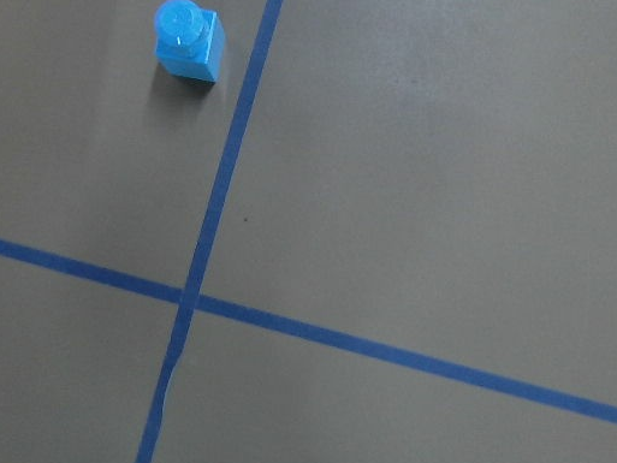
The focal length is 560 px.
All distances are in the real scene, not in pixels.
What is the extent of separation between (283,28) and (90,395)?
0.856ft

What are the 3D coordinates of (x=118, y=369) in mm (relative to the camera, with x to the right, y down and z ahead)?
(-118, 86, 349)

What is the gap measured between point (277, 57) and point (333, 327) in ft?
0.57

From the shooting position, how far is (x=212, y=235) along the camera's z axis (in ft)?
1.15

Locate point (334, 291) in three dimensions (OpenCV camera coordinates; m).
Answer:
(0.017, 0.038, 0.351)

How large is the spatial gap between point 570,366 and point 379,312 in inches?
4.88

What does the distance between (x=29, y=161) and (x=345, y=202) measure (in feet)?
0.66

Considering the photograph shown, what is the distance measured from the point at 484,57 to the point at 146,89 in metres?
0.22

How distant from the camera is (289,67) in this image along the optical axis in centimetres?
35.1

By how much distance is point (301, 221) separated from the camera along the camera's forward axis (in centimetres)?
35.1

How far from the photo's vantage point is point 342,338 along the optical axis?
1.151ft

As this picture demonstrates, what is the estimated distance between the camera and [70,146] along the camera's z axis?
0.35 meters

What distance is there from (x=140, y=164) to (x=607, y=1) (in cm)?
31.8

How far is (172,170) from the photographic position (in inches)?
13.78

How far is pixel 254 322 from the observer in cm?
35.0

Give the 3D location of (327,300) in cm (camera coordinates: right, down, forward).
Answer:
(1.2, 4.3, 35.1)

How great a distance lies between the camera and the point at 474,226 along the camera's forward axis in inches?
13.86

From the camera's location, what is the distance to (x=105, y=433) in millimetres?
348
